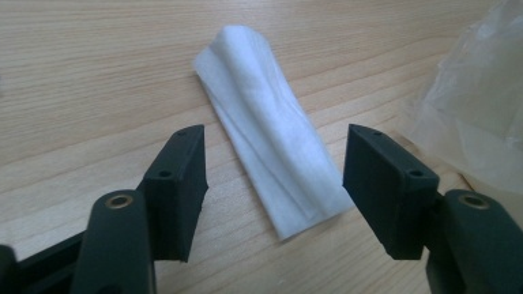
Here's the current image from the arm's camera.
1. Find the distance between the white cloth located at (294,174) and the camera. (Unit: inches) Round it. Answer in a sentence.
The z-distance from the camera to the white cloth located at (294,174) is 5 inches.
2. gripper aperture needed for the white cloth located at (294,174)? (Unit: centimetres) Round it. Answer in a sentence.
A gripper closing on the white cloth located at (294,174) needs an opening of about 3 centimetres.
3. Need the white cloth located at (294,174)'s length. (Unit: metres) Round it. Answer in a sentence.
The physical length of the white cloth located at (294,174) comes to roughly 0.09 metres.
